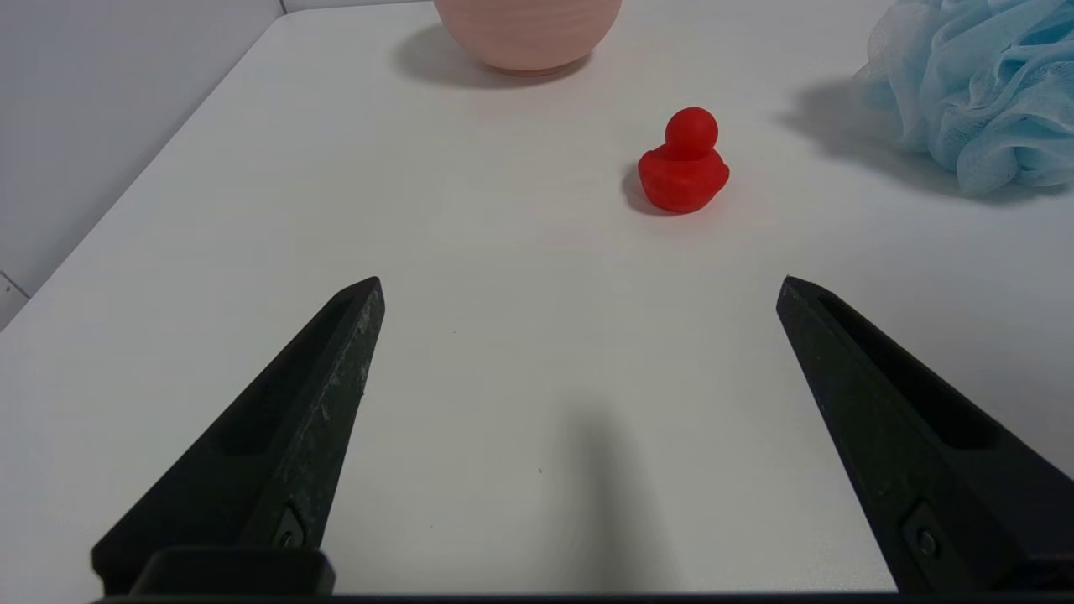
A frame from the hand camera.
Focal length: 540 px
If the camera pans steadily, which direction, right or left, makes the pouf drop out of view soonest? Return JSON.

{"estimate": "left"}

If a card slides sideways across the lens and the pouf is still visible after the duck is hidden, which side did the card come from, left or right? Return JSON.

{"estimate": "left"}

